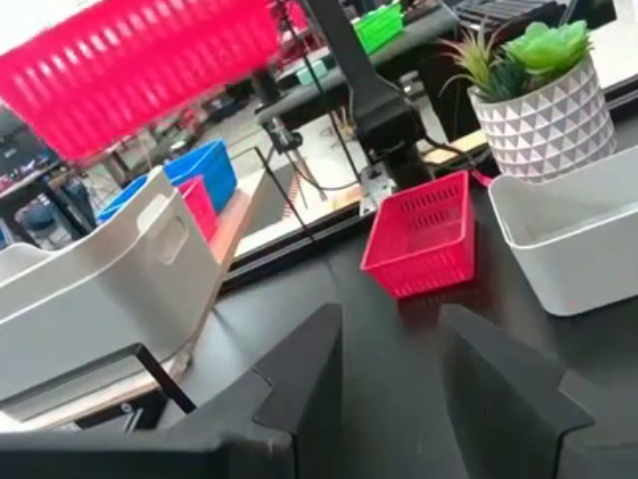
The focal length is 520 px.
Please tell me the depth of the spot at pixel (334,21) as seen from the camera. 643 millimetres.
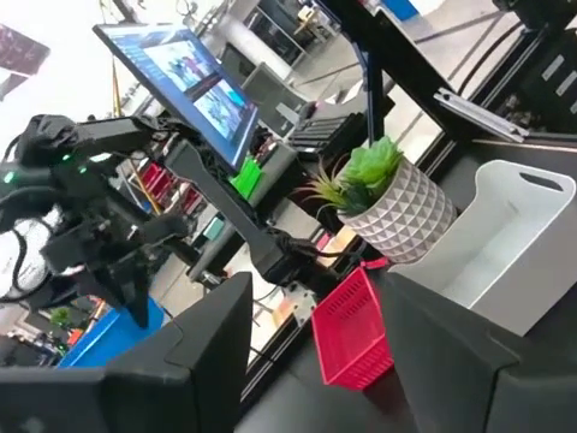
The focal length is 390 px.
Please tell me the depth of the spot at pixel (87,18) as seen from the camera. 3461 millimetres.
